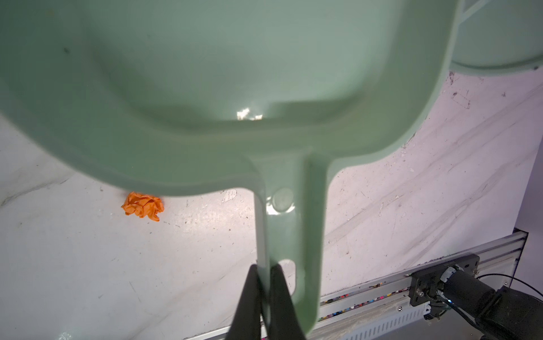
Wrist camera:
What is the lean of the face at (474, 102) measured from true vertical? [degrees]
90 degrees
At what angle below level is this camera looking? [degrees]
66 degrees
